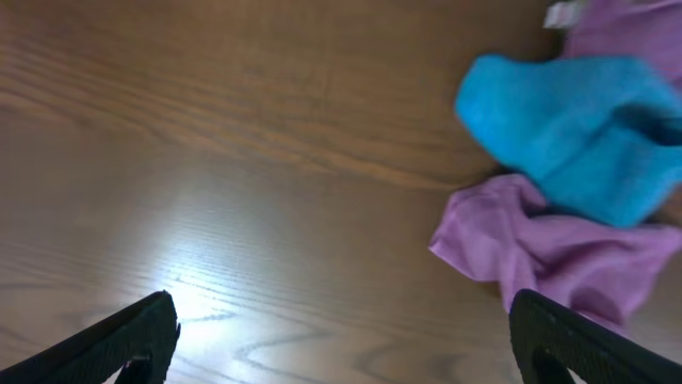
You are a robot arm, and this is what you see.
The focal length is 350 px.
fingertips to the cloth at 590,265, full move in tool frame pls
right by 27.2 cm; down by 15.6 cm; forward by 23.4 cm
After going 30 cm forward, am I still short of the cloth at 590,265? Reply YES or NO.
NO
